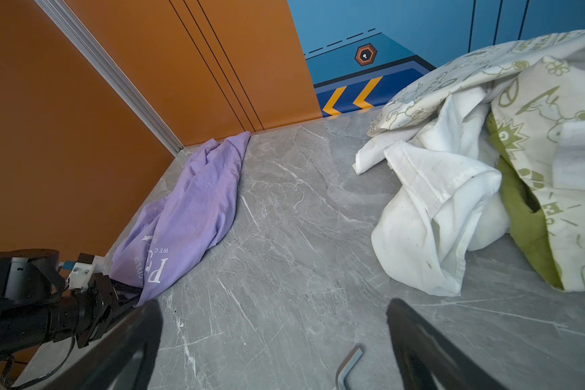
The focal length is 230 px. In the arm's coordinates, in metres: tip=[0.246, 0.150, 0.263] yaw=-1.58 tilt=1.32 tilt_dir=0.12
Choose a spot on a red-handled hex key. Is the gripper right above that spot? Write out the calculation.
Red-handled hex key: at (349, 364)
Spot straight below the gripper: below the image
Error right in the image ~ -0.015 m
Error up in the image ~ 0.022 m
Image right, in the arm's axes = (cos(yaw), sin(yaw)) = (cos(-1.58), sin(-1.58)) = (-0.009, -1.000)
Image up, in the arm's axes = (-sin(yaw), cos(yaw)) = (1.000, -0.009)
Move = error right * image right + error up * image up = -0.015 * (-0.009, -1.000) + 0.022 * (1.000, -0.009) = (0.022, 0.015) m
Target = tip + move = (0.246, 0.150) + (0.022, 0.015) = (0.268, 0.165) m
Distance to move = sqrt(0.022**2 + 0.015**2) = 0.027 m
Lined up (within 0.02 m)? 0.027 >= 0.02, so no
